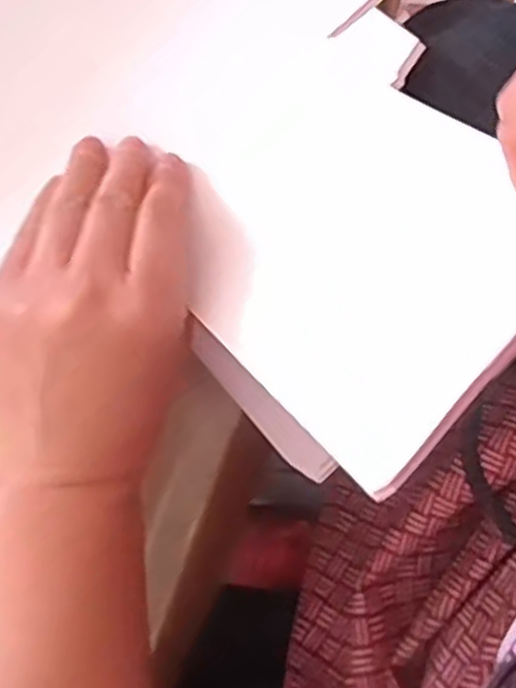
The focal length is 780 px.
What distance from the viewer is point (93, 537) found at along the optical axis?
0.292 m

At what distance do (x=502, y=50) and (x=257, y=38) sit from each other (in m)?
0.116

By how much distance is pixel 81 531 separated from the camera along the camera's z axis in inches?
11.45

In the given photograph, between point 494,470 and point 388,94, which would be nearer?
point 388,94

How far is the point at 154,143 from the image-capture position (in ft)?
1.105

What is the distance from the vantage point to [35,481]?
0.291 meters

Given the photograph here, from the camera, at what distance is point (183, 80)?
34.8 cm

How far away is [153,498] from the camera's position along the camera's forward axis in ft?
1.170

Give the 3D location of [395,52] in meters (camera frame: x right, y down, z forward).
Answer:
(0.061, -0.129, 0.326)

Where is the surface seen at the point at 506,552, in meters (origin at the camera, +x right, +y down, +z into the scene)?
(0.113, 0.091, 0.367)

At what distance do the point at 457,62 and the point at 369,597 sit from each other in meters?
0.256

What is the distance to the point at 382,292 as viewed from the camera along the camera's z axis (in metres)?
0.281

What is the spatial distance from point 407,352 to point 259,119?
13.4 centimetres

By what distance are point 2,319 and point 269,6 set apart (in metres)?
0.183

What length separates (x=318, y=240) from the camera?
0.988 feet

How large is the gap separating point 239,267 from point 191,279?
0.018 meters

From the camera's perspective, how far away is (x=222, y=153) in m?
0.330

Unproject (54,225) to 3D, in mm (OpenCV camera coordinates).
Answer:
(-75, -46, 302)

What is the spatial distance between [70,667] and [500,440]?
20.1 centimetres
